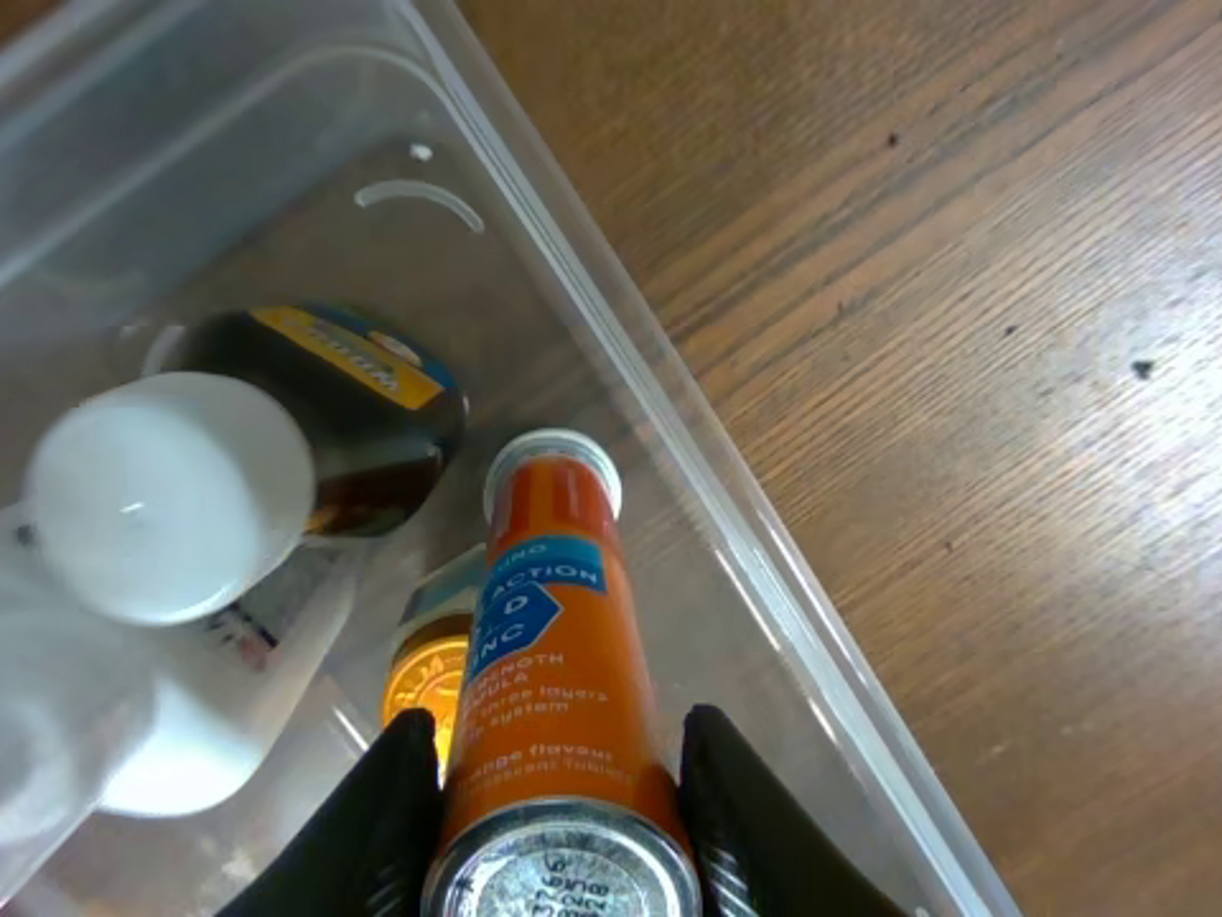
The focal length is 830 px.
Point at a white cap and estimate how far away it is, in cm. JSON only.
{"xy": [169, 480], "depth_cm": 9.7}
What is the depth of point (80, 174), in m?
0.20
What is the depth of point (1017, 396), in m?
0.21
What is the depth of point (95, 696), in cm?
11.4
